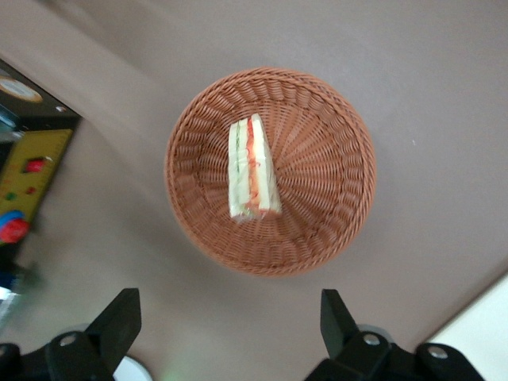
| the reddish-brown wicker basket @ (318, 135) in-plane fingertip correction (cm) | right 10.3, up 8.9 |
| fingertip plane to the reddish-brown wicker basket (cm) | 29.4 |
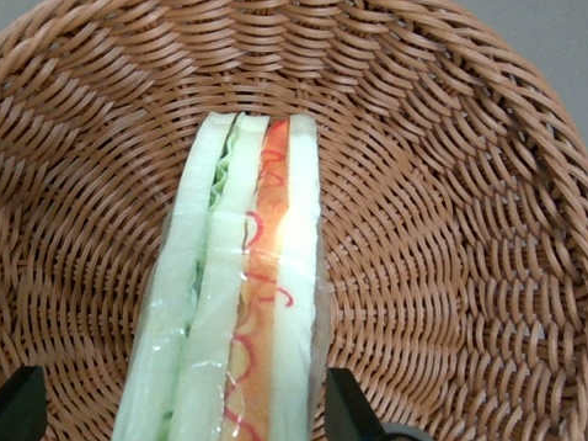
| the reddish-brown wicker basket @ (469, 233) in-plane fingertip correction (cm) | right 12.6, up 3.7 |
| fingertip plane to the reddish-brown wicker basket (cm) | 6.4 |
